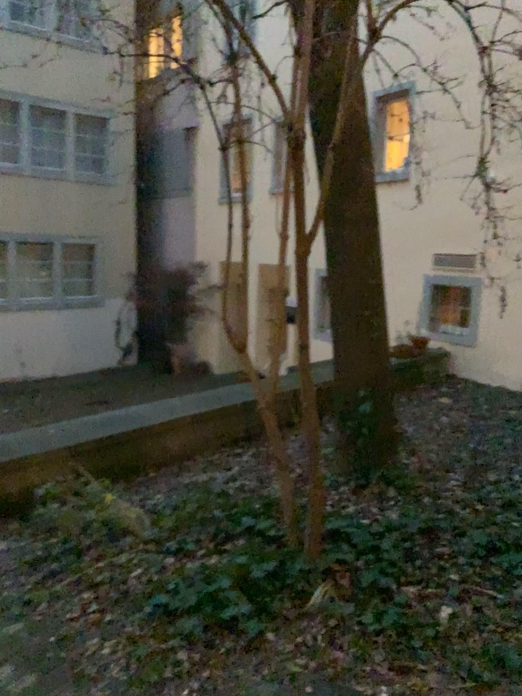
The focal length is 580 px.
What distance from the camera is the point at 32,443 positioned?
12.4 ft

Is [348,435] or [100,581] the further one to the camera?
[348,435]

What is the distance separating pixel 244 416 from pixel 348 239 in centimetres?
194

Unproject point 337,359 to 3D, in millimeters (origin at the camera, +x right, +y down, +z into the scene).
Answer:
(470, 113, 3547)

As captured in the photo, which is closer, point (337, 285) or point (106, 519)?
point (106, 519)

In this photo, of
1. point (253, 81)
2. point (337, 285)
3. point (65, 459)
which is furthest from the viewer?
point (65, 459)

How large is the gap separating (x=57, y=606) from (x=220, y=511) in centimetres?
99

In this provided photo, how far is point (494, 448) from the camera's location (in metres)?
3.93

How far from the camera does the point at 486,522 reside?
2.99 metres

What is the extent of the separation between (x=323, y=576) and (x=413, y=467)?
0.94 meters

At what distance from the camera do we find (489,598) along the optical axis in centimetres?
247

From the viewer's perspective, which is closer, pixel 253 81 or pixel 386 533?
pixel 253 81

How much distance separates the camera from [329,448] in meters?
3.53

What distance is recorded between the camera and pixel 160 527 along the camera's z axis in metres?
3.08

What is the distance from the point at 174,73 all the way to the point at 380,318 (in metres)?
1.78

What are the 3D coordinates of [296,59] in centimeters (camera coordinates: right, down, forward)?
(12, -92, 191)

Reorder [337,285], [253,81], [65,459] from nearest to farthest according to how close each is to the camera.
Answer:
1. [253,81]
2. [337,285]
3. [65,459]

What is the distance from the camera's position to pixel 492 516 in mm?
3039

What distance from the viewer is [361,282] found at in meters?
3.47

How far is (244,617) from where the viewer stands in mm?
2312

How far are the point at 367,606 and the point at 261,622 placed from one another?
0.43 m

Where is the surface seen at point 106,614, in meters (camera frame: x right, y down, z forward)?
(-0.64, 1.14, 2.42)

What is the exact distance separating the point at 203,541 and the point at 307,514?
0.58 m
